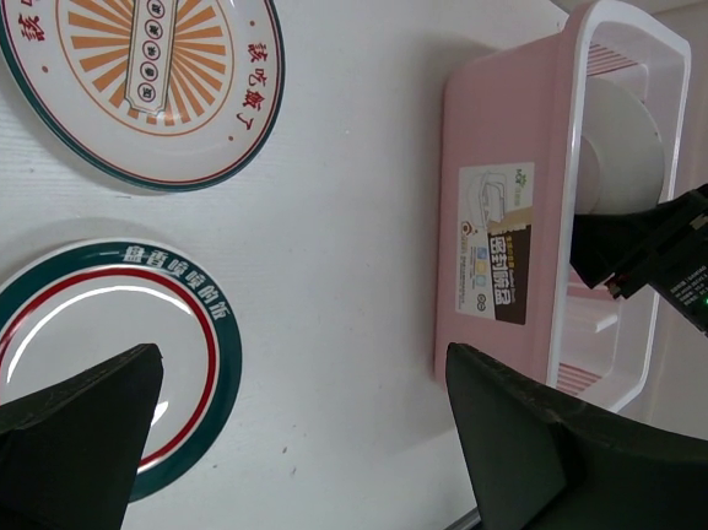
To place the label at the thin-ringed plate located at (161, 91), the robot would have to move it horizontally to the left in the image.
the label is the destination; in depth from the camera, the thin-ringed plate located at (161, 91) goes farther
The thin-ringed plate located at (161, 91) is the target; the vertical direction the label needs to travel in the image is up.
